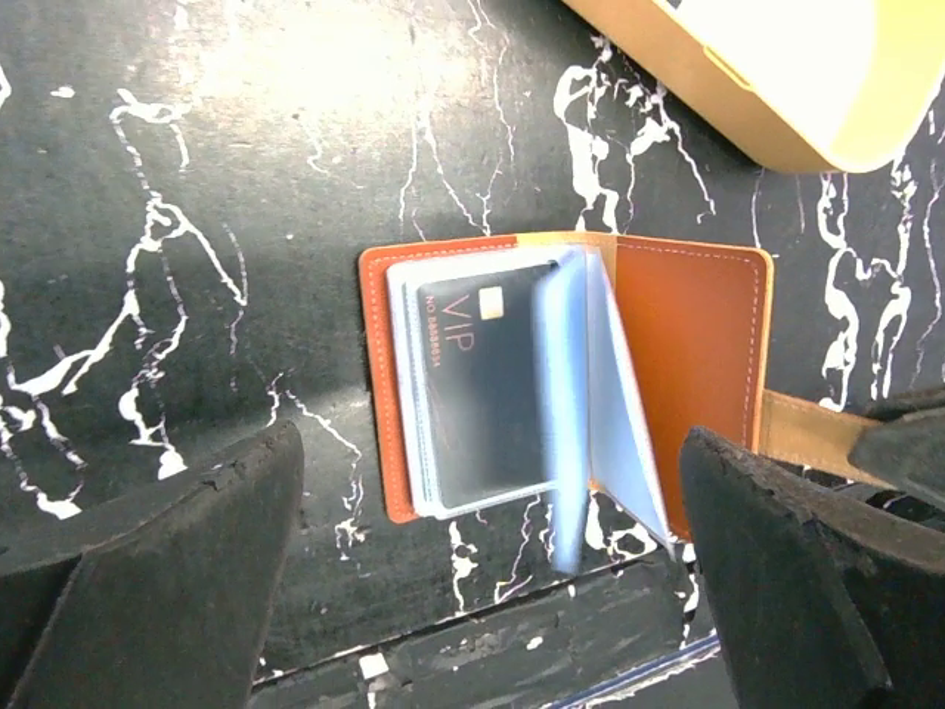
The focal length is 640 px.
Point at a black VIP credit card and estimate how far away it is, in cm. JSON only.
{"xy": [477, 306], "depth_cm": 23.2}
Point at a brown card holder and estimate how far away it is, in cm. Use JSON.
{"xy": [691, 287], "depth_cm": 20.0}
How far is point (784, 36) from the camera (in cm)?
26.7
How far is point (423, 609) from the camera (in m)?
0.26
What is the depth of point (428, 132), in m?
0.22
